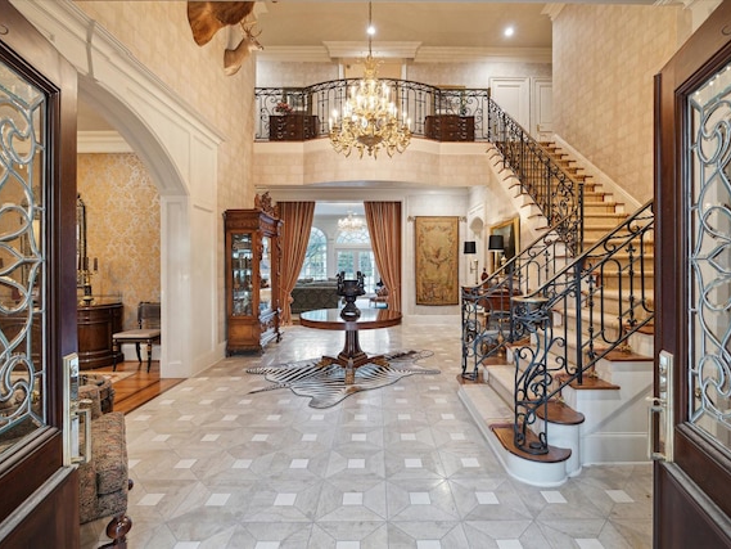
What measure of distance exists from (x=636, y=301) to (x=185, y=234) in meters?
5.09

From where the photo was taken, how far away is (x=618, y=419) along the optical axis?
2769 mm

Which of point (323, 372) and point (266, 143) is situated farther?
point (266, 143)

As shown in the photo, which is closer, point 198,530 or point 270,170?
point 198,530

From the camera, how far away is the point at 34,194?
1.25 m

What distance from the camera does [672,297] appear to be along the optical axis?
1288mm

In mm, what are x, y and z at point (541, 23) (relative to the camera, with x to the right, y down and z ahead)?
(4129, -5872, 9205)

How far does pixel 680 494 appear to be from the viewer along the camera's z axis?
48.1 inches

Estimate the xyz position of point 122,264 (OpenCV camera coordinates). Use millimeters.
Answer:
(-3711, -157, 6168)

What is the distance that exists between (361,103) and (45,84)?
486cm

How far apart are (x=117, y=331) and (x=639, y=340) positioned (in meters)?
6.58

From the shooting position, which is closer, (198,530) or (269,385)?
(198,530)

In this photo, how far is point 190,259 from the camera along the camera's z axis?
5.20 meters

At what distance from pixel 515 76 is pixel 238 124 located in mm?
7485

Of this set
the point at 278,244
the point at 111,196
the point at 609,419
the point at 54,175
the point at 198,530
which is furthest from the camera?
the point at 278,244

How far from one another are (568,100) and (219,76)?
6471 millimetres

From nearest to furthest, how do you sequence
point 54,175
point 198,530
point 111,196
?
1. point 54,175
2. point 198,530
3. point 111,196

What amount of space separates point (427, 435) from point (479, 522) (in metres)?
1.18

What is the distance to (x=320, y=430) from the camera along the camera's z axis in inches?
137

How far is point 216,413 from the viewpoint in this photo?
3.93 meters

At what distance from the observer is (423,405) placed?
4.05 meters

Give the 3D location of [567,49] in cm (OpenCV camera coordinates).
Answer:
(402, -448, 782)

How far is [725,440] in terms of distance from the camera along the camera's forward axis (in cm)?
124
